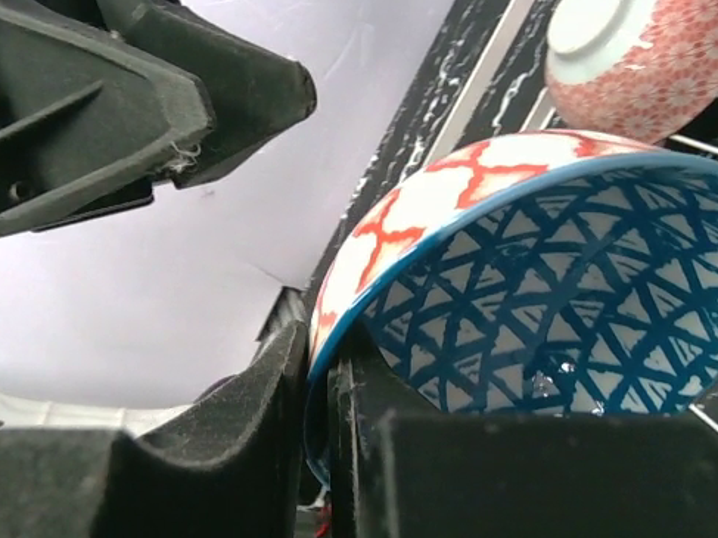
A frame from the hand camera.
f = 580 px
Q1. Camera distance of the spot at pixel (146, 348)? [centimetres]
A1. 81.5

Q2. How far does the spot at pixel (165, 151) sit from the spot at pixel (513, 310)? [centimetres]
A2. 11.0

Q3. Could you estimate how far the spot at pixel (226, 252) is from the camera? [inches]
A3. 30.6

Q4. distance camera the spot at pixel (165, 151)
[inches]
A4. 5.8

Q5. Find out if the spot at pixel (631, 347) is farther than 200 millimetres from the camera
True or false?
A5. False.

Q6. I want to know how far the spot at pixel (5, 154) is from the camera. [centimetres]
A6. 16.9

